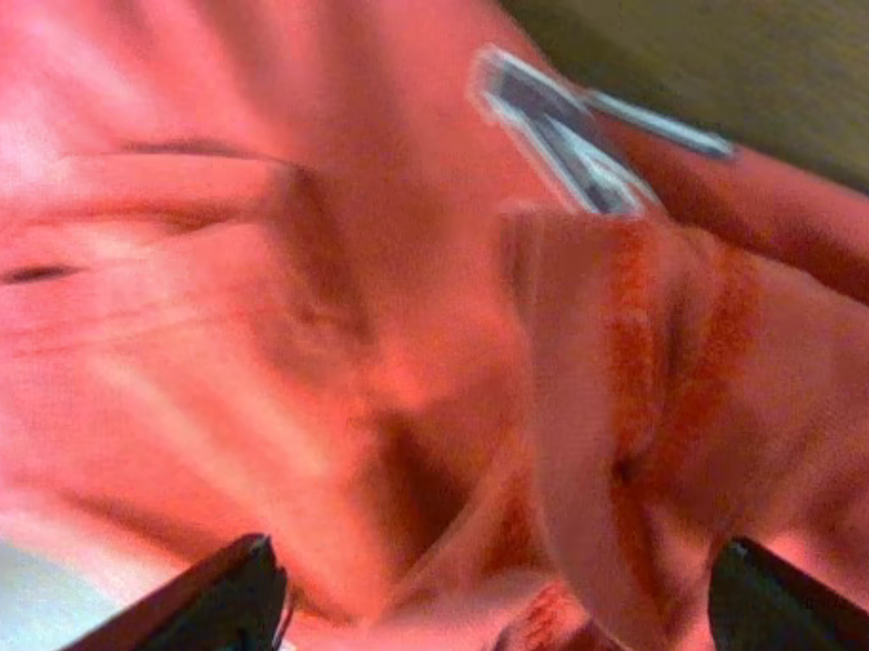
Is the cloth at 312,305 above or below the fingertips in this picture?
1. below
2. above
2
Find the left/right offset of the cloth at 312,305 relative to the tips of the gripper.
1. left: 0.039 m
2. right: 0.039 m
1
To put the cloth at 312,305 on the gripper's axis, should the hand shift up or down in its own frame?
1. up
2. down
1
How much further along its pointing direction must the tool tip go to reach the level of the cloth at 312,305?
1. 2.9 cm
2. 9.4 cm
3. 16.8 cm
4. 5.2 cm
4
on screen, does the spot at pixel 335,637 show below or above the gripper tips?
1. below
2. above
1
